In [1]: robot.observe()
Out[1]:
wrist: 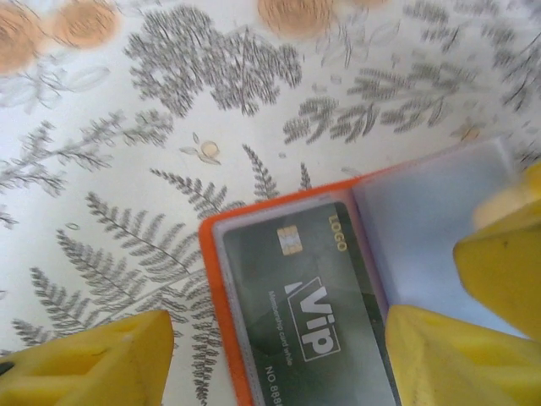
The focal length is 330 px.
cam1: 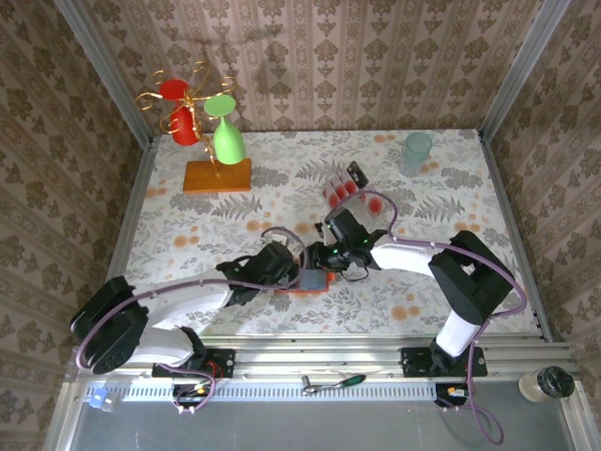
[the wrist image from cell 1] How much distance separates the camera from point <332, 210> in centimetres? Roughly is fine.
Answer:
14 cm
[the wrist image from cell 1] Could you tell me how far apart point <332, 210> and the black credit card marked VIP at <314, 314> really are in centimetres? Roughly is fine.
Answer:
4 cm
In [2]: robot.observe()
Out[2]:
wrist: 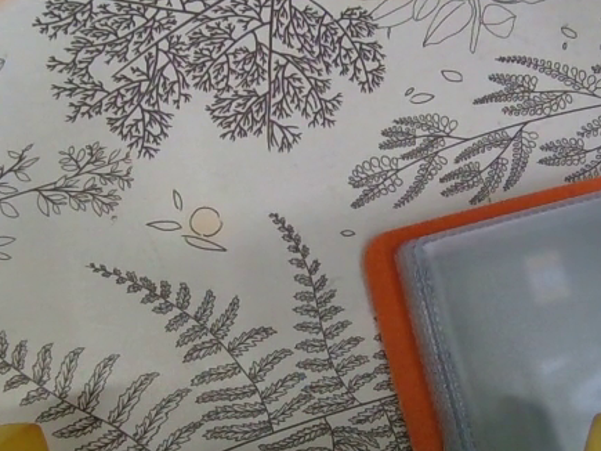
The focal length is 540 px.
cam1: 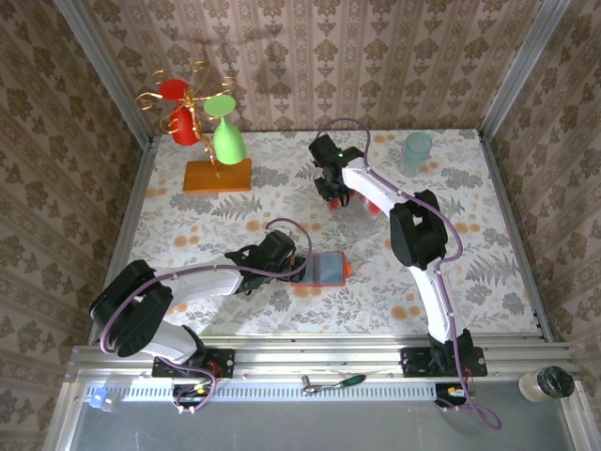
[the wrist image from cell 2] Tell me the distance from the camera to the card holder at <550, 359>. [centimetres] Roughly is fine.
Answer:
12 cm
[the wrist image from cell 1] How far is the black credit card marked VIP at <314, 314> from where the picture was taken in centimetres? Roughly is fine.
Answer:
13 cm
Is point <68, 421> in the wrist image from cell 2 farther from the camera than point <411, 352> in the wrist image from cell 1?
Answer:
yep
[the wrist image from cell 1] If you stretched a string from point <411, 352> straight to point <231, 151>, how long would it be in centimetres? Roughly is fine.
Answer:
11 cm
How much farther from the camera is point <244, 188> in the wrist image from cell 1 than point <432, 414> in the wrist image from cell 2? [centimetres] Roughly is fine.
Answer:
3 cm
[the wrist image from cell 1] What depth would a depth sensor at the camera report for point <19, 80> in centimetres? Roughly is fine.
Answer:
15 cm
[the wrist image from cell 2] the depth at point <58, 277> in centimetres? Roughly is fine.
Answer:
12 cm
